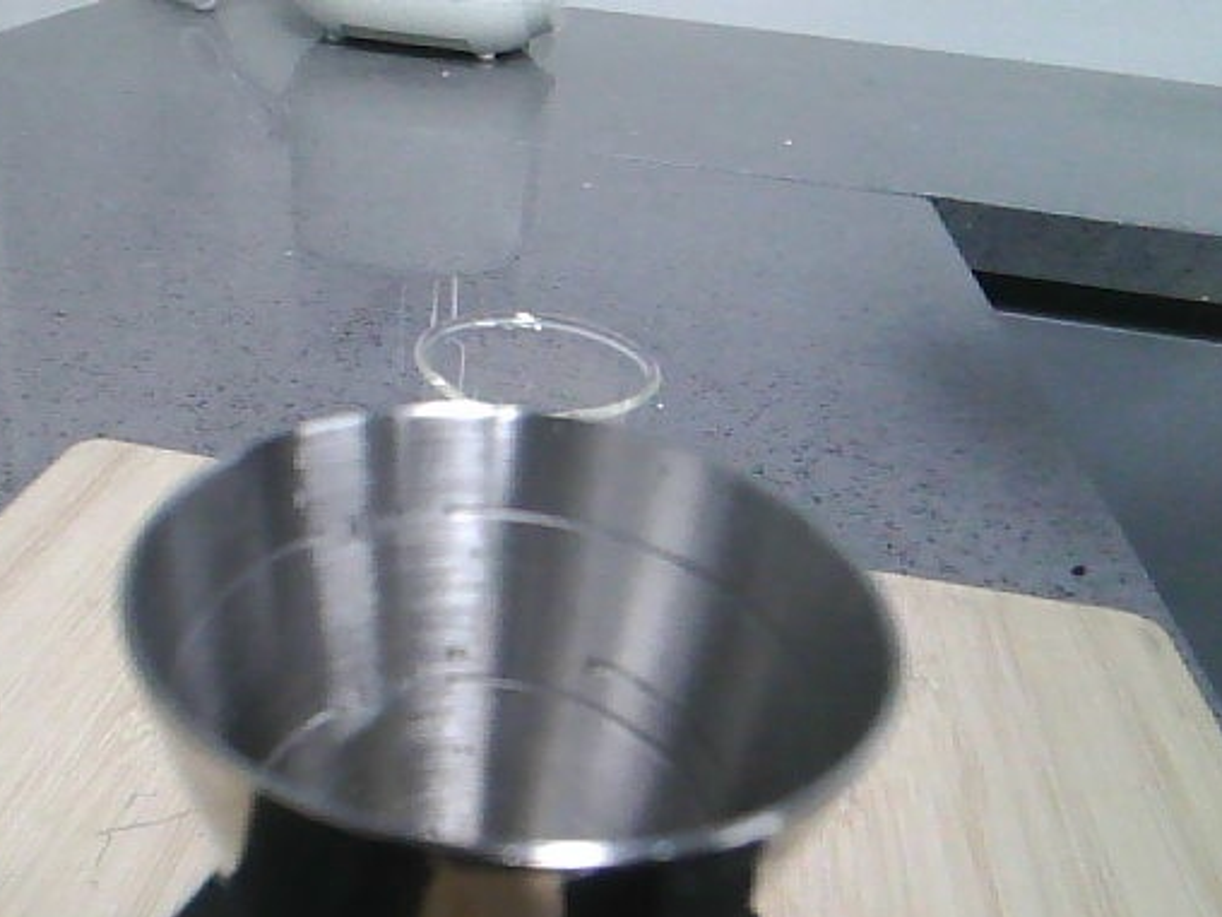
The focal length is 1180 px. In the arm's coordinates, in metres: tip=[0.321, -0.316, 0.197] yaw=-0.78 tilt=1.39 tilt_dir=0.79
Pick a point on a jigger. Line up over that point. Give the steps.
Jigger: pixel (513, 626)
Spot straight below the gripper: (461, 866)
Error right in the picture ≈ 0.003 m
Error up in the picture ≈ -0.001 m
Picture right, in the arm's axes = (cos(yaw), sin(yaw)) = (cos(-0.78), sin(-0.78)) = (0.711, -0.703)
Picture up, in the arm's axes = (-sin(yaw), cos(yaw)) = (0.703, 0.711)
Move = error right × picture right + error up × picture up = 0.003 × (0.711, -0.703) + (-0.001) × (0.703, 0.711) = (0.001, -0.003) m
New position = tip + move = (0.321, -0.316) + (0.001, -0.003) = (0.322, -0.319) m
Length of the move = √(0.001² + (-0.003)²) = 0.003 m
Already lined up (within 0.02 m)? 0.003 < 0.02, so yes
